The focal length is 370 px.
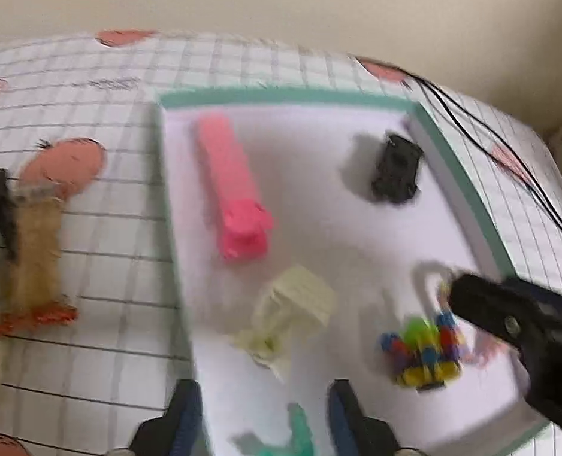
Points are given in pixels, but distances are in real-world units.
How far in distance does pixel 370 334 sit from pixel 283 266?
0.07 meters

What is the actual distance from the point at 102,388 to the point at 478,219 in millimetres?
289

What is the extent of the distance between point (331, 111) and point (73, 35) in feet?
1.01

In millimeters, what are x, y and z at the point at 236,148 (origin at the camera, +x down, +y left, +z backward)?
(-53, 29, -239)

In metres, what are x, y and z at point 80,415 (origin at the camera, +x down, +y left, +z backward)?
(0.094, 0.106, -0.154)

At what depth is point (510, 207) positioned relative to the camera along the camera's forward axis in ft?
1.06

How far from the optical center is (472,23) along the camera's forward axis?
0.38 m

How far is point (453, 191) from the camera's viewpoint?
0.29 meters

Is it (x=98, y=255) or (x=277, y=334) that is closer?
(x=277, y=334)

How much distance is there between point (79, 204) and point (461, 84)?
505mm

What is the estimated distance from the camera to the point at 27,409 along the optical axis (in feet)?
0.48

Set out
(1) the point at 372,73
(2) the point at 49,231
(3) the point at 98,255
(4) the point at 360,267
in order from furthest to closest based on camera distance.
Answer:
(1) the point at 372,73 > (4) the point at 360,267 > (3) the point at 98,255 > (2) the point at 49,231

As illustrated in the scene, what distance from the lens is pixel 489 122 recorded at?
0.40 meters

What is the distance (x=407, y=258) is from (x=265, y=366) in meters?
0.13

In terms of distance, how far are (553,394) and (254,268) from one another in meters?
0.18

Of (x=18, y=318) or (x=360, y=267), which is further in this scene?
(x=360, y=267)

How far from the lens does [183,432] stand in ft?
0.28

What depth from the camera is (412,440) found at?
0.597 feet

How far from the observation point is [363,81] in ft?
1.22

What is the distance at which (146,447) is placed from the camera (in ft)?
0.25

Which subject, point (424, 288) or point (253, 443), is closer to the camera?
point (253, 443)

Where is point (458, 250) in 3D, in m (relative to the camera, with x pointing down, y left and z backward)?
(0.013, -0.140, -0.268)

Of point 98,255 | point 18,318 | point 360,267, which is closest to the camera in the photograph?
point 18,318
